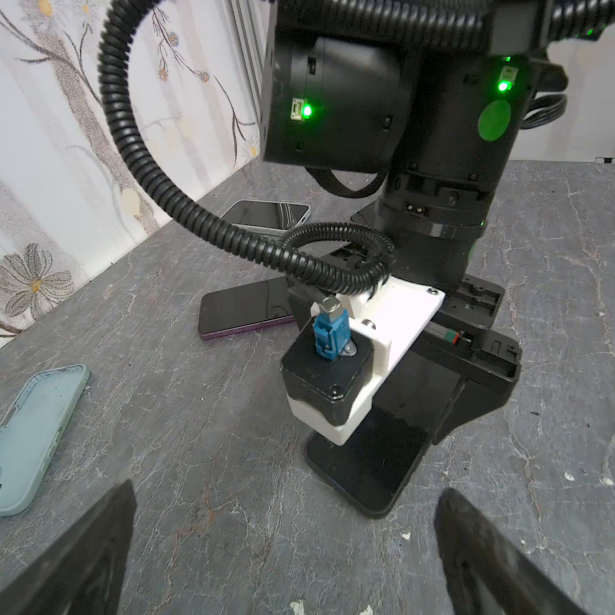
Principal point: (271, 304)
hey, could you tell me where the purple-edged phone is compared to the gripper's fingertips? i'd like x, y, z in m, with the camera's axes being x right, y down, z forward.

(-0.035, -0.047, 0.313)

